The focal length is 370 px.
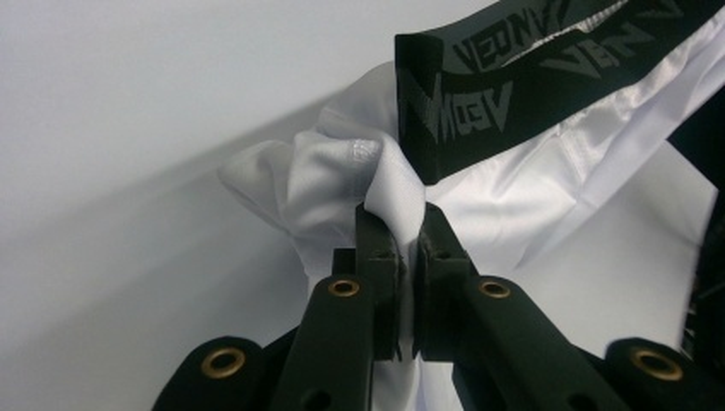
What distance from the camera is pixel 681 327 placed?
30.2 centimetres

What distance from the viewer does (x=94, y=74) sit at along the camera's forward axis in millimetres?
201

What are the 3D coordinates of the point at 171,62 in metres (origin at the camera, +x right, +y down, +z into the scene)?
(-0.115, -0.087, 0.223)

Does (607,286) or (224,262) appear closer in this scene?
(224,262)

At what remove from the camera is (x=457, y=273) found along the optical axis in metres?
0.080

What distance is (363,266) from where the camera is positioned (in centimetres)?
8.1

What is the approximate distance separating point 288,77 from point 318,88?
0.87 inches

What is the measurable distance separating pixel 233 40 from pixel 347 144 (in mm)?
185

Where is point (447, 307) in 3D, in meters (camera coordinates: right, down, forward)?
(0.019, 0.022, 0.081)

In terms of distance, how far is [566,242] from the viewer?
0.293 meters

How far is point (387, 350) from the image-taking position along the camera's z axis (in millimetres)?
83

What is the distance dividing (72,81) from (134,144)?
48 mm

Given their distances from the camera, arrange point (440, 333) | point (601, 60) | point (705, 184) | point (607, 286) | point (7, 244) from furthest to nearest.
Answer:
point (705, 184) > point (607, 286) > point (7, 244) > point (601, 60) > point (440, 333)

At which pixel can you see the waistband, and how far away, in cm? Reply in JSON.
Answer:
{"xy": [513, 84], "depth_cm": 10.8}

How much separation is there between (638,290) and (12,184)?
414 mm

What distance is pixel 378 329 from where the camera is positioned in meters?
0.081

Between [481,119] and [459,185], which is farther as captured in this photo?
[459,185]

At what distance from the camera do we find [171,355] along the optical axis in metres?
0.158
